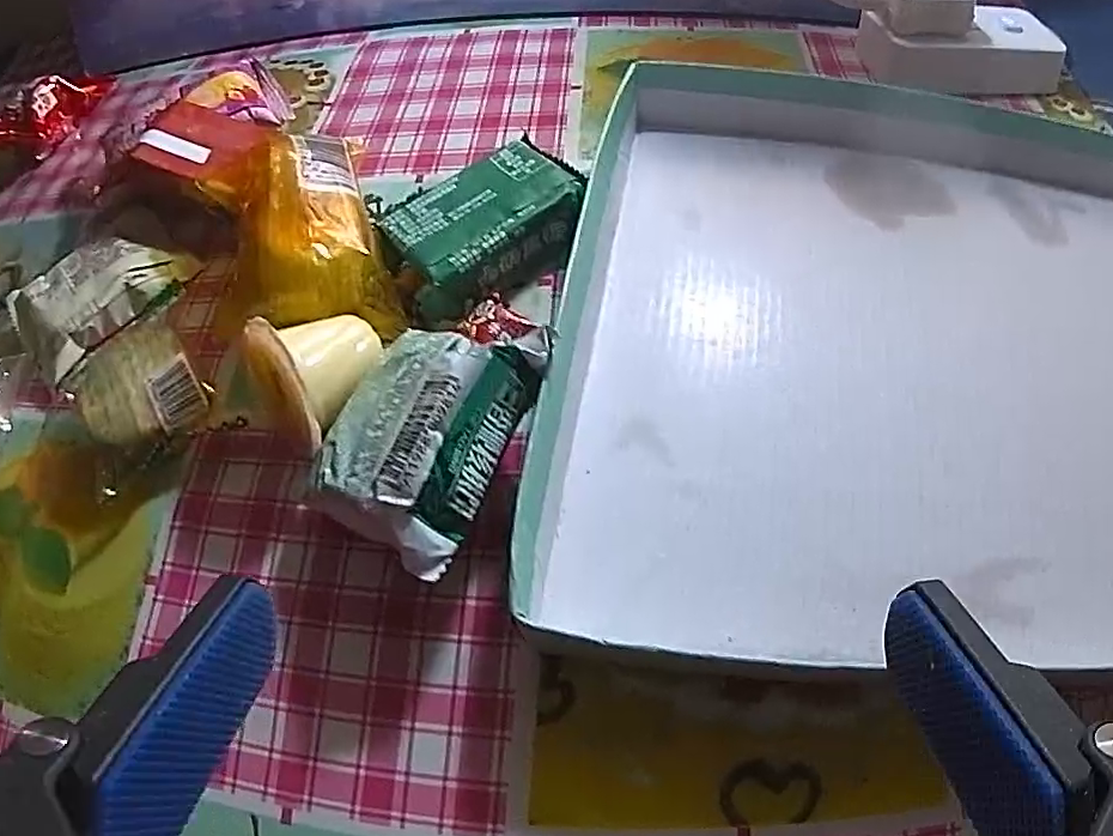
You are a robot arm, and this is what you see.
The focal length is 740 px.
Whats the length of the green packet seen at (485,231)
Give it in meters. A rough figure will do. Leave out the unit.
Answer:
0.08
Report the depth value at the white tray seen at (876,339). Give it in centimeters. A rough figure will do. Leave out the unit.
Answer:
24
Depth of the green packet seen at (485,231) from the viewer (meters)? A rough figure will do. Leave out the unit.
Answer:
0.25
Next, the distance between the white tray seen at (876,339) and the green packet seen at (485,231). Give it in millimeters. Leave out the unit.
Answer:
141
